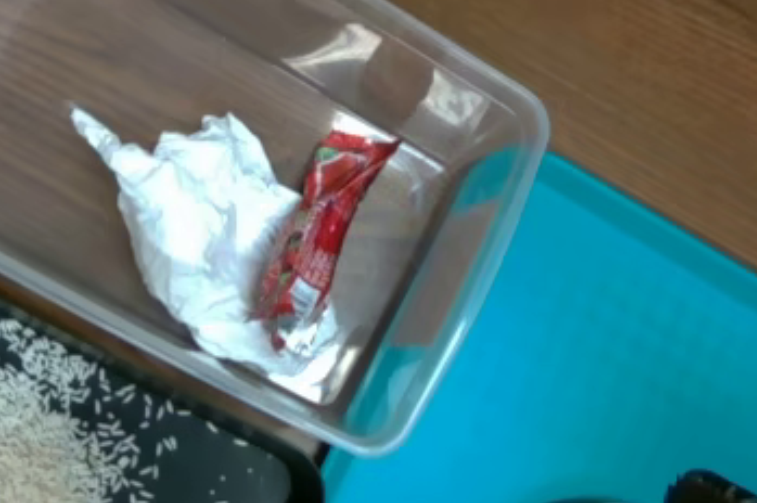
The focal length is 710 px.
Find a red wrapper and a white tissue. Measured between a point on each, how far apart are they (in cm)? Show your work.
Red wrapper: at (352, 157), depth ≈ 39.2 cm
White tissue: at (207, 204), depth ≈ 34.6 cm
Gap across the image ≈ 7.8 cm
Depth gap = 39.2 - 34.6 = 4.6 cm
Straight-line distance = √(gap across the image² + depth gap²) = √(7.8² + 4.6²) = 9.1 cm
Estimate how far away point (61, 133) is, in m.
0.379
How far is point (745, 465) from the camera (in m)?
0.430
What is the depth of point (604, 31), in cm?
46.3
